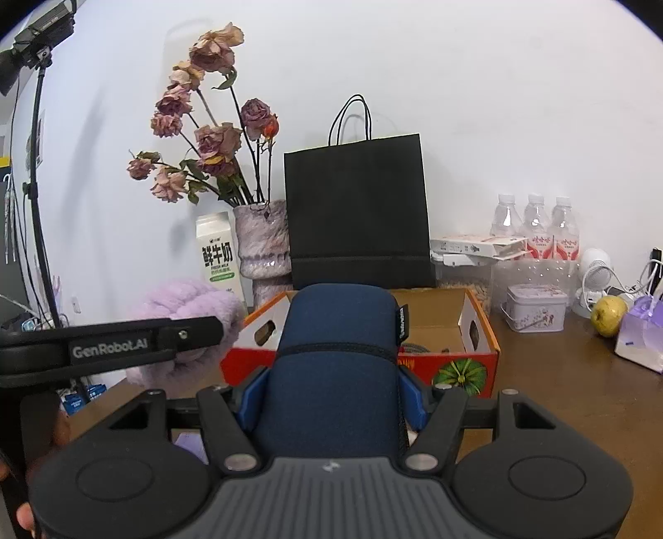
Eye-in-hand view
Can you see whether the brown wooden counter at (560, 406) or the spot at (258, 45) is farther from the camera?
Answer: the spot at (258, 45)
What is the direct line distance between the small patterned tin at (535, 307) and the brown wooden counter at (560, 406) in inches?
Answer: 8.1 inches
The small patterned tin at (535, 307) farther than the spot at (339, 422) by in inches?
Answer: 12.7 inches
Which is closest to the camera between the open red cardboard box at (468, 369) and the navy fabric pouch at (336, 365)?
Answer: the navy fabric pouch
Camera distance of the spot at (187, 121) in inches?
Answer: 25.7 inches
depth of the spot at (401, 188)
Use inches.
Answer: 18.0 inches
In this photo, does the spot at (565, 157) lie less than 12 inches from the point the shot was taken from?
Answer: no
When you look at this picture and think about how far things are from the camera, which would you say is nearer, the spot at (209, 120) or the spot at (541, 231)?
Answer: the spot at (541, 231)
